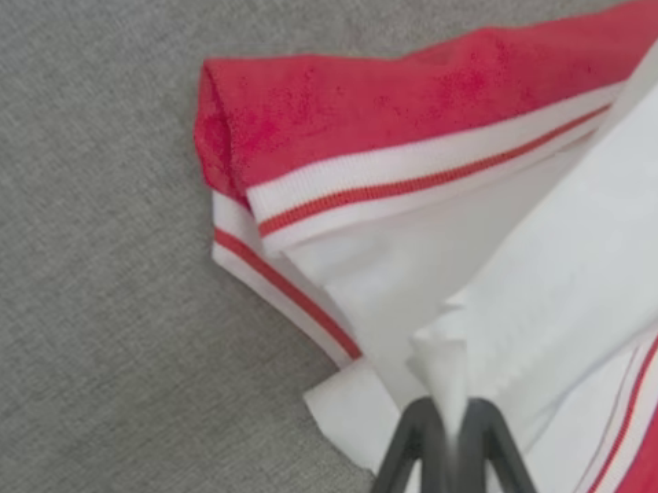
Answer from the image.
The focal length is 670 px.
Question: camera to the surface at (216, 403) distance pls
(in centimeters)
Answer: 19.4

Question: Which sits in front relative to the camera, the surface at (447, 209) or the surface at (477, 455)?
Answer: surface at (477, 455)

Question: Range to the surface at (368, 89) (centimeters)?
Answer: 19.6

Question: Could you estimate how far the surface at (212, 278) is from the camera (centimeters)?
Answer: 19.6

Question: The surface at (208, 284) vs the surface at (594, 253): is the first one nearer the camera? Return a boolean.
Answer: false

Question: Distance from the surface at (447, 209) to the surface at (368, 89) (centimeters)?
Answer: 3.9

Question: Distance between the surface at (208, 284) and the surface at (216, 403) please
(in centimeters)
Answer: 3.3

